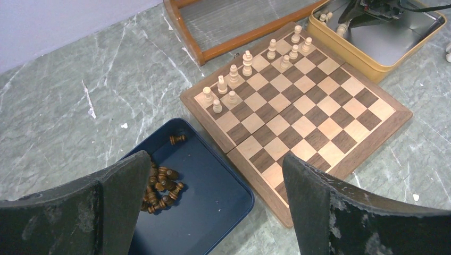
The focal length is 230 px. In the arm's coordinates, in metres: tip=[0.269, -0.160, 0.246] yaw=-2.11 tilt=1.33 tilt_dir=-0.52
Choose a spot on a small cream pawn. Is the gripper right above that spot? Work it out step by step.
Small cream pawn: pixel (216, 103)
Going straight down, the gripper lands at: (229, 204)
Offset right in the picture ≈ -0.020 m
Offset up in the picture ≈ 0.152 m
Picture right, in the arm's axes = (cos(yaw), sin(yaw)) = (cos(-2.11), sin(-2.11)) = (-0.513, -0.858)
Picture up, in the arm's axes = (-sin(yaw), cos(yaw)) = (0.858, -0.513)
Move = offset right × picture right + offset up × picture up = -0.020 × (-0.513, -0.858) + 0.152 × (0.858, -0.513) = (0.141, -0.061) m
Target = tip + move = (0.269, -0.160) + (0.141, -0.061) = (0.410, -0.221) m
Distance to move = √(0.141² + (-0.061)²) = 0.154 m
Lined up (within 0.02 m)? 0.154 ≥ 0.02, so no
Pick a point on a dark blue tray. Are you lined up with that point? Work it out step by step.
Dark blue tray: pixel (185, 230)
Going straight down, the gripper lands at: (229, 204)
Offset right in the picture ≈ -0.068 m
Offset up in the picture ≈ -0.041 m
Picture right, in the arm's axes = (cos(yaw), sin(yaw)) = (cos(-2.11), sin(-2.11)) = (-0.513, -0.858)
Picture up, in the arm's axes = (-sin(yaw), cos(yaw)) = (0.858, -0.513)
Move = offset right × picture right + offset up × picture up = -0.068 × (-0.513, -0.858) + (-0.041) × (0.858, -0.513) = (0.000, 0.079) m
Target = tip + move = (0.269, -0.160) + (0.000, 0.079) = (0.269, -0.081) m
Distance to move = √(0.000² + 0.079²) = 0.079 m
Lined up (within 0.02 m)? 0.079 ≥ 0.02, so no
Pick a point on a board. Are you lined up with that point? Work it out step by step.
Board: pixel (310, 111)
Going straight down, the gripper lands at: (229, 204)
Offset right in the picture ≈ 0.140 m
Offset up in the picture ≈ 0.149 m
Picture right, in the arm's axes = (cos(yaw), sin(yaw)) = (cos(-2.11), sin(-2.11)) = (-0.513, -0.858)
Picture up, in the arm's axes = (-sin(yaw), cos(yaw)) = (0.858, -0.513)
Move = offset right × picture right + offset up × picture up = 0.140 × (-0.513, -0.858) + 0.149 × (0.858, -0.513) = (0.056, -0.197) m
Target = tip + move = (0.269, -0.160) + (0.056, -0.197) = (0.325, -0.357) m
Distance to move = √(0.056² + (-0.197)²) = 0.205 m
Lined up (within 0.02 m)? 0.205 ≥ 0.02, so no
